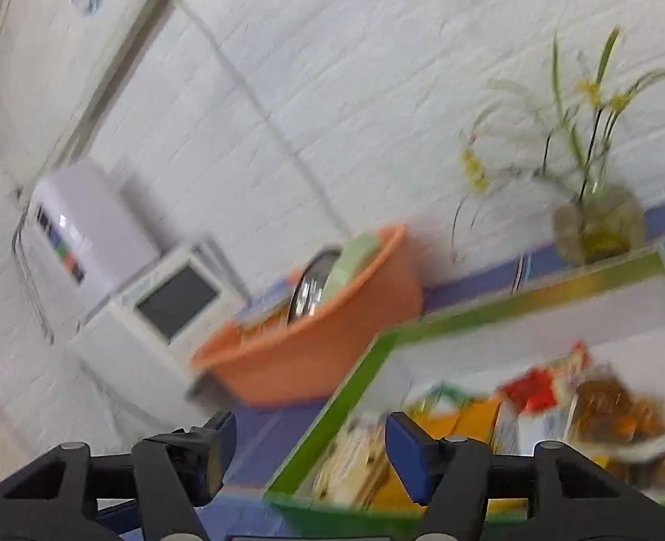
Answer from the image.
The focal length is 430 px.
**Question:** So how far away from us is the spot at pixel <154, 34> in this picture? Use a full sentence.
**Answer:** Seen from the camera, the spot at pixel <154, 34> lies at a depth of 25.4 inches.

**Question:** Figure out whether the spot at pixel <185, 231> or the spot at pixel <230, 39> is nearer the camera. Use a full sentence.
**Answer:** Comparing the spot at pixel <230, 39> with the spot at pixel <185, 231>, the nearer to the camera is the spot at pixel <230, 39>.

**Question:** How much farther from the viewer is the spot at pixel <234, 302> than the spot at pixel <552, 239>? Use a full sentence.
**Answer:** Measured from the camera, the spot at pixel <234, 302> sits behind the spot at pixel <552, 239> by 12.2 inches.

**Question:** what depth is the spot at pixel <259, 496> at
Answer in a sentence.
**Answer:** The camera's distance to the spot at pixel <259, 496> comes out to 15.4 inches.

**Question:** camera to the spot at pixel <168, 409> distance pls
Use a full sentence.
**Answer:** The estimated depth of the spot at pixel <168, 409> from the camera is 31.2 inches.

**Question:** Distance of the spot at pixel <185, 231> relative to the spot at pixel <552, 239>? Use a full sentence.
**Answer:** The segment joining the spot at pixel <552, 239> and the spot at pixel <185, 231> has a length of 27.0 inches.

